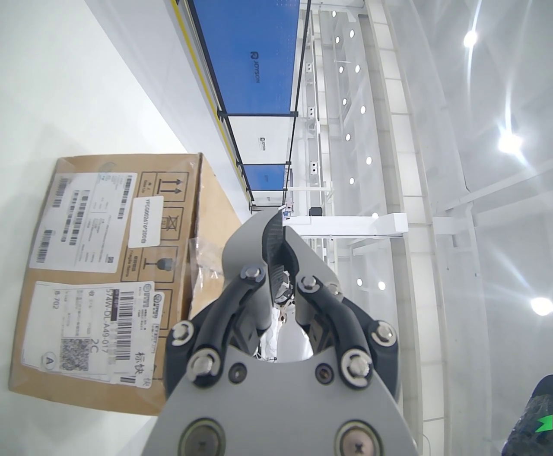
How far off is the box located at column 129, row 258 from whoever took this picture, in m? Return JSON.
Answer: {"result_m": 0.175}
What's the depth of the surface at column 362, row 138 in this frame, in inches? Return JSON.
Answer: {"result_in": 242.4}
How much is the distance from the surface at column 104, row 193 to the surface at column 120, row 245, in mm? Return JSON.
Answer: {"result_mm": 58}
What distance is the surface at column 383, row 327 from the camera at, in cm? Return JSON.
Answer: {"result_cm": 7.4}
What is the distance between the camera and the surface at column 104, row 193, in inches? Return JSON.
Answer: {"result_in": 7.5}
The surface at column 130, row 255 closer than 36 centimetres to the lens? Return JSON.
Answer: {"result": true}
